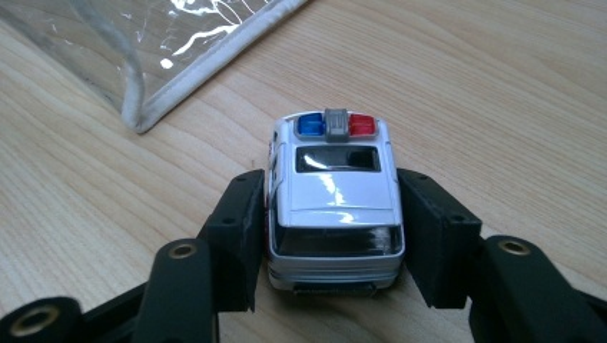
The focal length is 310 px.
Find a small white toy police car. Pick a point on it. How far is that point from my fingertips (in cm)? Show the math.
Where the fingertips would meet: pixel (327, 189), depth ≈ 11.2 cm
Small white toy police car: pixel (335, 229), depth ≈ 7.3 cm
Ahead = object depth - fingertip depth = 7.3 - 11.2 = -3.9 cm
Right of the fingertips ≈ -0.1 cm
Down from the fingertips ≈ 0.7 cm
Total distance = sqrt(ahead^2 + right^2 + down^2) = sqrt((-3.9)^2 + (-0.1)^2 + 0.7^2) = 4.0 cm
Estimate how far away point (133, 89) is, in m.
0.12
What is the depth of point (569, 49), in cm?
16.2
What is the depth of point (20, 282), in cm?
10.1
